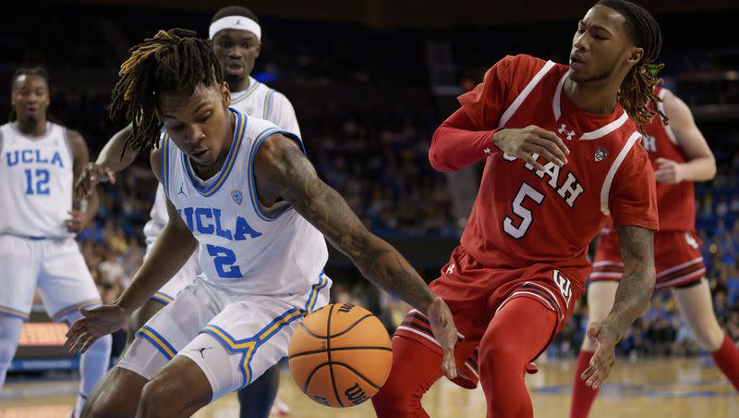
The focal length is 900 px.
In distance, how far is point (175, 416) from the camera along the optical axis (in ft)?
11.3

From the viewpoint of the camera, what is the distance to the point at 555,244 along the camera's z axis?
4078 mm

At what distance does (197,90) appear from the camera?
11.9ft

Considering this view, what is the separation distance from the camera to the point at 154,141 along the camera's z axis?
400cm

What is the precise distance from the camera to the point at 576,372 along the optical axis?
19.4 ft

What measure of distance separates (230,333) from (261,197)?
1.90ft

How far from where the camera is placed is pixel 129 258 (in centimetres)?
1354

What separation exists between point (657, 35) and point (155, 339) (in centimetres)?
259

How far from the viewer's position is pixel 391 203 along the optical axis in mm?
21516

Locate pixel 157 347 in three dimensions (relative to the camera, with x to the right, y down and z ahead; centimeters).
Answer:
(-91, 59, 388)

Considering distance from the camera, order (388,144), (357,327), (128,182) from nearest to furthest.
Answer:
(357,327) → (128,182) → (388,144)

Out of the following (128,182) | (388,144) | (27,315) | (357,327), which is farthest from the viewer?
(388,144)

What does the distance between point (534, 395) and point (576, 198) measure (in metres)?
5.54

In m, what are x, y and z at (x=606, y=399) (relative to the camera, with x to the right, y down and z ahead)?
(2.29, 1.84, 8.70)

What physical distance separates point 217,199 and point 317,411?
169 inches

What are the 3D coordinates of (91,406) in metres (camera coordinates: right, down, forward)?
(-1.15, 0.82, 3.74)

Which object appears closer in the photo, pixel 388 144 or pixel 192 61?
pixel 192 61

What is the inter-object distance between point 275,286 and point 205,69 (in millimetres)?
990

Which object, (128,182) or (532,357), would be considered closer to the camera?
(532,357)

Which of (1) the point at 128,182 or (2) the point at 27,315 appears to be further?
(1) the point at 128,182

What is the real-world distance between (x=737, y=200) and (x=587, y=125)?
1741 centimetres

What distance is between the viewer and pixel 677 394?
9.33 meters

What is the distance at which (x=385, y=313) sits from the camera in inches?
605
